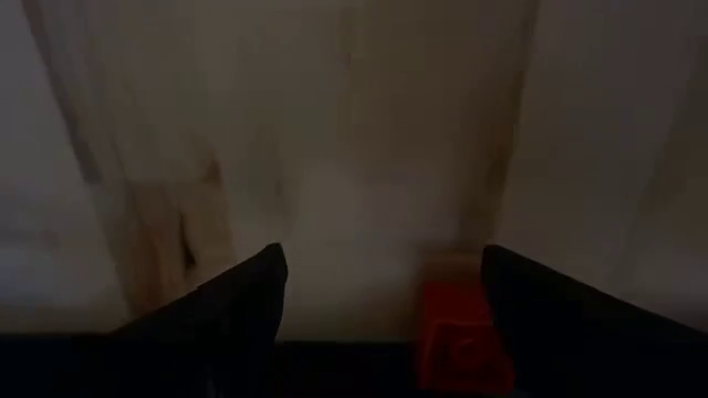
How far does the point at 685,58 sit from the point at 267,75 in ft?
0.391

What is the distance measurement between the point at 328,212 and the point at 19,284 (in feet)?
0.411

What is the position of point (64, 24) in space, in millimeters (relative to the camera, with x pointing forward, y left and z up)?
(99, 82, 50)

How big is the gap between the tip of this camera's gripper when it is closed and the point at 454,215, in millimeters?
30

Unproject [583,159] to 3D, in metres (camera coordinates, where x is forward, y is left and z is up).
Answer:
(0.113, -0.072, 0.014)

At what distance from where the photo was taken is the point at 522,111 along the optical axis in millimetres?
107

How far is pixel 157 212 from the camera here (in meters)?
0.124

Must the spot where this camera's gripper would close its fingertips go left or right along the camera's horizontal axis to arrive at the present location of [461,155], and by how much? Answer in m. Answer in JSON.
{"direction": "right", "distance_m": 0.023}

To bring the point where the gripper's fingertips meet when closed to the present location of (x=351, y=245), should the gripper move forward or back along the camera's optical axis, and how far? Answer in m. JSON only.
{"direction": "forward", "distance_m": 0.018}

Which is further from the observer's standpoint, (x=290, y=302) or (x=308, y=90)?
(x=290, y=302)

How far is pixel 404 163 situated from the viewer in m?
0.115

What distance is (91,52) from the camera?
0.102 meters

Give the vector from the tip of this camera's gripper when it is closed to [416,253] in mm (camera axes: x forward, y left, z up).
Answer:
(19, -11, 1)

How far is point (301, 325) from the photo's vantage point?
0.473 feet

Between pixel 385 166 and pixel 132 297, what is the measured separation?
0.112 m

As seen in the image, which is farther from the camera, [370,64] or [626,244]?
[626,244]

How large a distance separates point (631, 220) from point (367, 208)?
91mm

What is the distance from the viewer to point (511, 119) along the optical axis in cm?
10.8

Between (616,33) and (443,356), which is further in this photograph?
(443,356)

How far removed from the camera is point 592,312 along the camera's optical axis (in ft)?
0.216

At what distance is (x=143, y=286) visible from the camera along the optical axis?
137 mm

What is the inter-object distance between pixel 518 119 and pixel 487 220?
35 mm

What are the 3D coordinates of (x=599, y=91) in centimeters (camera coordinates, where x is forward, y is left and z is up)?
(10.4, -7.1, 3.3)

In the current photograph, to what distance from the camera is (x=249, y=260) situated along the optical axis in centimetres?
9.2

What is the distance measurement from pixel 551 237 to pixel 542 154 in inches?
1.25
